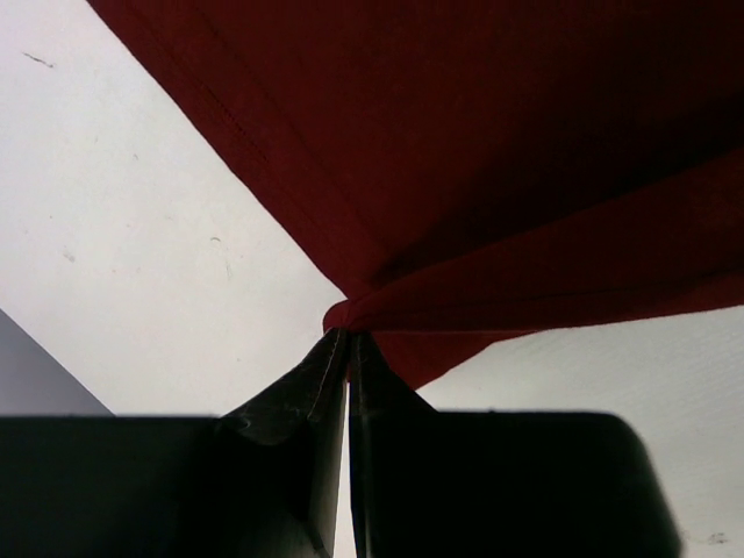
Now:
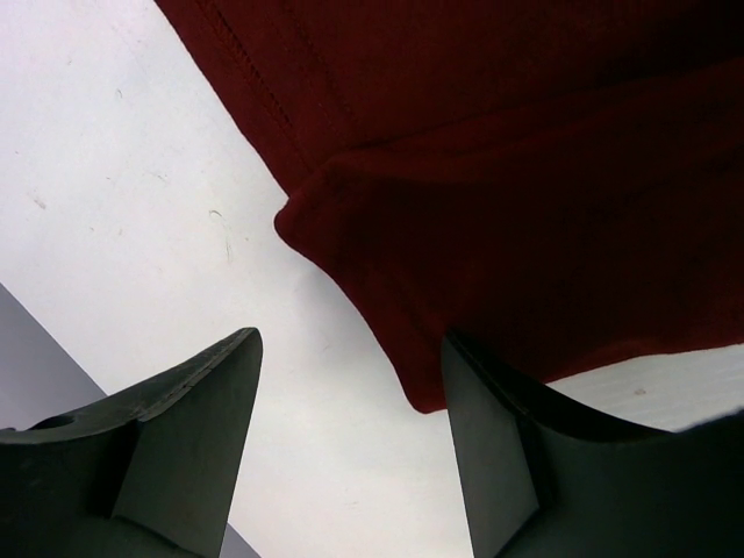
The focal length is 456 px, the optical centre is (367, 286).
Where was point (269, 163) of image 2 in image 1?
[254, 193]
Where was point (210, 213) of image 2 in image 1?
[212, 240]
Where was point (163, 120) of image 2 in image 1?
[171, 173]
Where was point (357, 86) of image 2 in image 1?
[311, 128]
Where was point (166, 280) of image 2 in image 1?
[179, 305]
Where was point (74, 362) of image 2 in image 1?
[98, 401]
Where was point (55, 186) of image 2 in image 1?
[82, 240]
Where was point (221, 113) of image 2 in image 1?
[215, 161]
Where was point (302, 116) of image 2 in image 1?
[275, 154]
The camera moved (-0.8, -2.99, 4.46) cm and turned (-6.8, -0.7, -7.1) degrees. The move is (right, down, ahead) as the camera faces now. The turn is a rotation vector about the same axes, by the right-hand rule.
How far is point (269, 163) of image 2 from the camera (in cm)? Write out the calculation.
In image 1: (254, 193)
Lens distortion: small
With the camera's turn undone = (254, 193) rotated by (6.8, 0.7, 7.1) degrees = (272, 122)
Disparity in y = 122 - 163 = -41 px
Pixels from centre = 122 - 286 = -164 px
Depth = (focal length * move down - pixels from centre * move ahead) / disparity = (456 * (-2.99) - (-164) * 4.46) / (-41) = (-1363.44 - (-731.44)) / (-41) = -632 / (-41) = 15.4 cm
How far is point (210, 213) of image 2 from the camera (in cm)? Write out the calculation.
In image 1: (212, 240)
Lens distortion: small
With the camera's turn undone = (212, 240) rotated by (6.8, 0.7, 7.1) degrees = (225, 166)
Disparity in y = 166 - 213 = -47 px
Pixels from centre = 166 - 286 = -120 px
Depth = (focal length * move down - pixels from centre * move ahead) / disparity = (456 * (-2.99) - (-120) * 4.46) / (-47) = (-1363.44 - (-535.2)) / (-47) = -828.24 / (-47) = 17.6 cm
